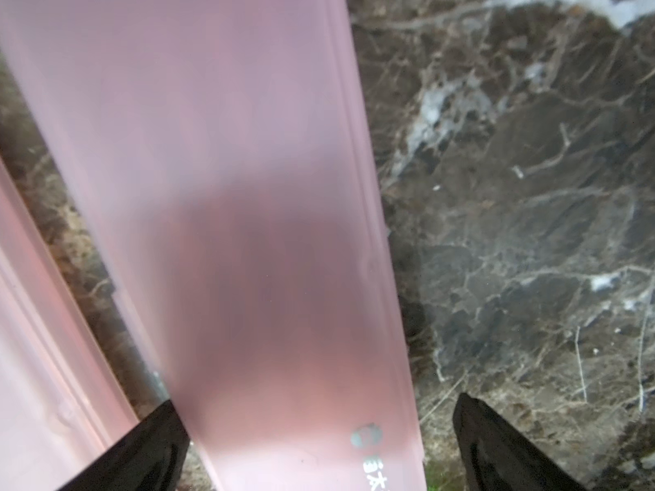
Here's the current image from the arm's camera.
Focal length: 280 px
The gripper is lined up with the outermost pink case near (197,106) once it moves 3.5 cm left and 8.7 cm up.
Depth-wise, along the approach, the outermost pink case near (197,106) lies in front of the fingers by 2.3 cm.
